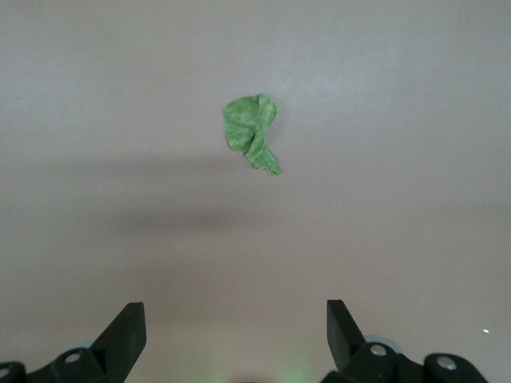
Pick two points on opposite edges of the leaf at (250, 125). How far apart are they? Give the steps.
Real size ≈ 11.5 cm
Edges: (248, 97), (254, 166)
Size in the image = sqrt((254 - 248)^2 + (166 - 97)^2) = 69 px
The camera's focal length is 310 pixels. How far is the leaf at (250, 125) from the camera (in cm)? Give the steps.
Distance from the camera = focal length * real size / size in the image = 310 * 11.5 / 69 = 51.7 cm
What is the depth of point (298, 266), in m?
0.584
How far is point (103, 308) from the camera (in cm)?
61.4
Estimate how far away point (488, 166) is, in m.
0.530
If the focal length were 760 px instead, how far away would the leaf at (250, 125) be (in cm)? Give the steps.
Distance from the camera = focal length * real size / size in the image = 760 * 11.5 / 69 = 126.7 cm
